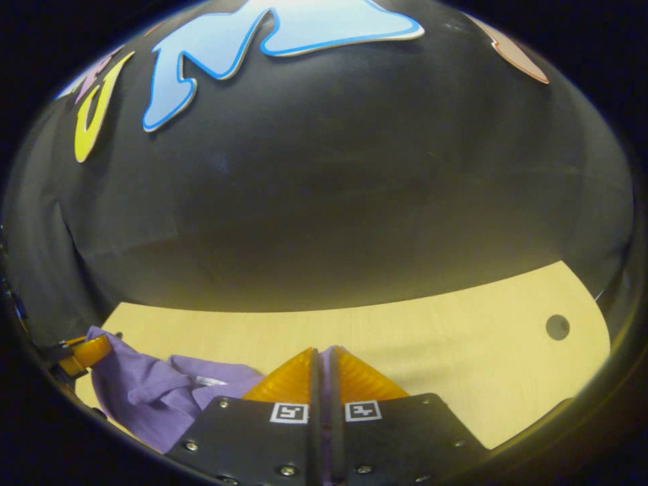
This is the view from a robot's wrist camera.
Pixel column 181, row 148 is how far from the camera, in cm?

About 19.2 cm.

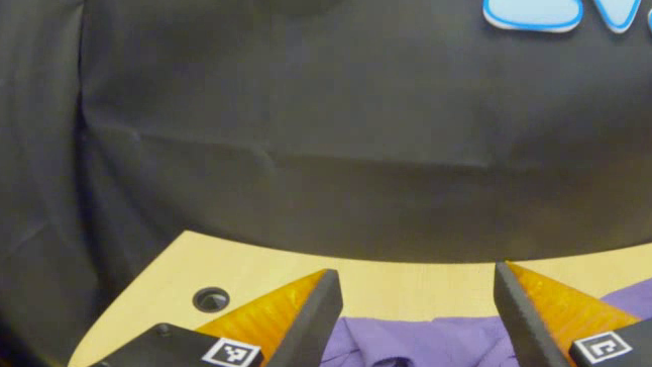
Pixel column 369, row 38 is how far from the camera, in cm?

About 35.7 cm.

